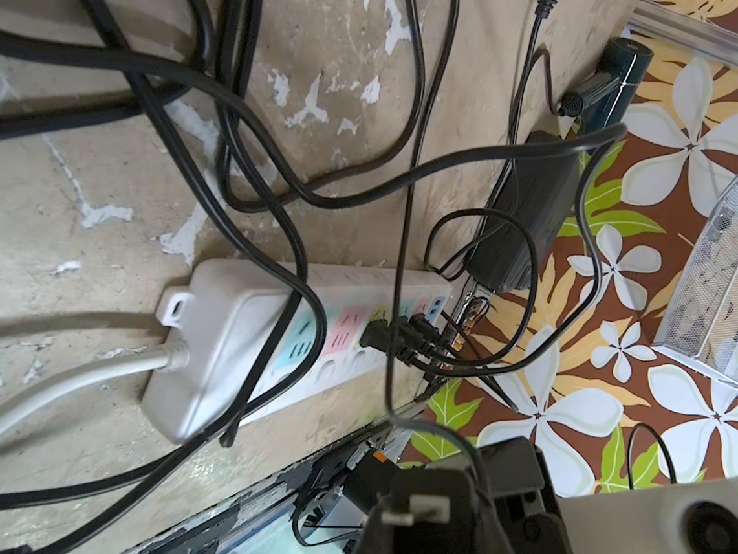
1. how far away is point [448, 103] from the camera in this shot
Approximately 31.2 centimeters.
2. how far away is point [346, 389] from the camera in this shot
Approximately 43.3 centimeters.
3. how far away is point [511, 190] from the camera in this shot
Approximately 51.7 centimeters.
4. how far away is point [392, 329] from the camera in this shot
Approximately 31.9 centimeters.
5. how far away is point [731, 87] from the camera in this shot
Approximately 65.8 centimeters.
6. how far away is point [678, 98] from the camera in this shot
Approximately 69.2 centimeters.
